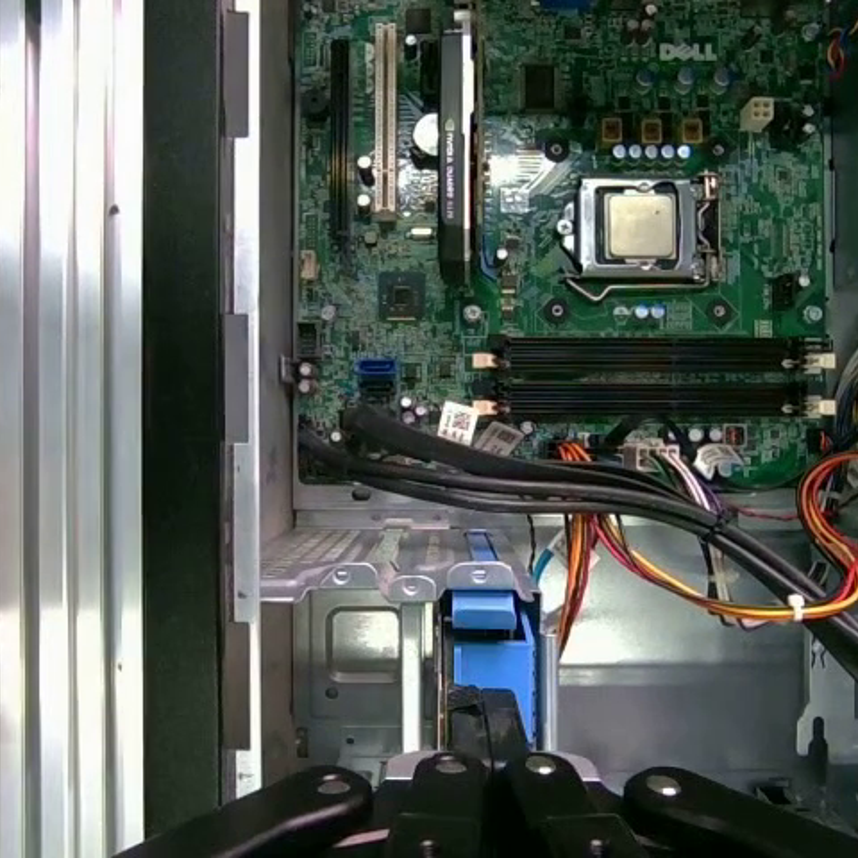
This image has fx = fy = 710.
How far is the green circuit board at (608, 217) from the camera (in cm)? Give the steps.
Physical size ≈ 24.7 cm
Endpoints: (297, 217), (824, 217)
Size in the image = 824 − 297 = 527 px
Distance from the camera = focal length × physical size ÷ size in the image = 710 × 24.7 ÷ 527 = 33.3 cm
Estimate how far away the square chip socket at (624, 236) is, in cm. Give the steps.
Physical size ≈ 7.2 cm
Endpoints: (562, 239), (717, 234)
Size in the image = √((717 − 562)² + (239 − 234)²) = 155 px
Distance from the camera = focal length × physical size ÷ size in the image = 710 × 7.2 ÷ 155 = 33.0 cm
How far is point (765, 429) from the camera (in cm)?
32.8
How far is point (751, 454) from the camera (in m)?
0.328
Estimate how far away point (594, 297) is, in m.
0.325
